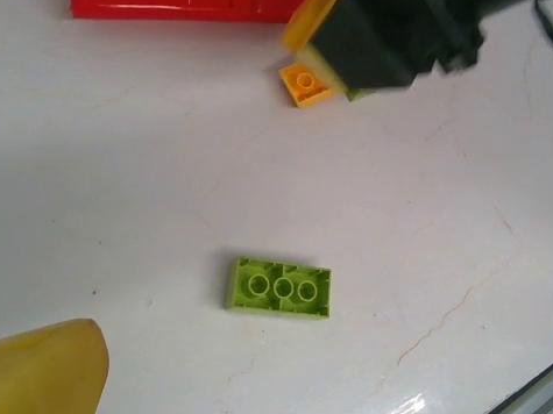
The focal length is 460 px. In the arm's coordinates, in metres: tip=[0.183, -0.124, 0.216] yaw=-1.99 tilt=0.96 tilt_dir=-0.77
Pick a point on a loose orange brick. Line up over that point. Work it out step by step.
Loose orange brick: at (306, 83)
Spot straight below the gripper: (178, 366)
Offset right in the image ≈ 0.069 m
Offset up in the image ≈ 0.203 m
Image right, in the arm's axes = (cos(yaw), sin(yaw)) = (cos(-1.99), sin(-1.99)) = (-0.407, -0.913)
Image up, in the arm's axes = (-sin(yaw), cos(yaw)) = (0.913, -0.407)
Move = offset right · image right + offset up · image up = 0.069 · (-0.407, -0.913) + 0.203 · (0.913, -0.407) = (0.157, -0.146) m
Target = tip + move = (0.183, -0.124) + (0.157, -0.146) = (0.340, -0.270) m
Length of the move = √(0.157² + (-0.146)²) = 0.214 m
Already lined up (within 0.02 m)? 0.214 ≥ 0.02, so no
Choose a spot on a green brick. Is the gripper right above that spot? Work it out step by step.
Green brick: at (279, 287)
Spot straight below the gripper: (178, 366)
Offset right in the image ≈ 0.055 m
Offset up in the image ≈ 0.046 m
Image right, in the arm's axes = (cos(yaw), sin(yaw)) = (cos(-1.99), sin(-1.99)) = (-0.407, -0.913)
Image up, in the arm's axes = (-sin(yaw), cos(yaw)) = (0.913, -0.407)
Move = offset right · image right + offset up · image up = 0.055 · (-0.407, -0.913) + 0.046 · (0.913, -0.407) = (0.020, -0.069) m
Target = tip + move = (0.183, -0.124) + (0.020, -0.069) = (0.203, -0.193) m
Length of the move = √(0.020² + (-0.069)²) = 0.072 m
Lined up (within 0.02 m)? 0.072 ≥ 0.02, so no
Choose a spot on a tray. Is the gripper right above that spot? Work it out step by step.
Tray: at (162, 4)
Spot straight below the gripper: (178, 366)
Offset right in the image ≈ -0.043 m
Offset up in the image ≈ 0.225 m
Image right, in the arm's axes = (cos(yaw), sin(yaw)) = (cos(-1.99), sin(-1.99)) = (-0.407, -0.913)
Image up, in the arm's axes = (-sin(yaw), cos(yaw)) = (0.913, -0.407)
Move = offset right · image right + offset up · image up = -0.043 · (-0.407, -0.913) + 0.225 · (0.913, -0.407) = (0.223, -0.052) m
Target = tip + move = (0.183, -0.124) + (0.223, -0.052) = (0.406, -0.176) m
Length of the move = √(0.223² + (-0.052)²) = 0.229 m
Lined up (within 0.02 m)? 0.229 ≥ 0.02, so no
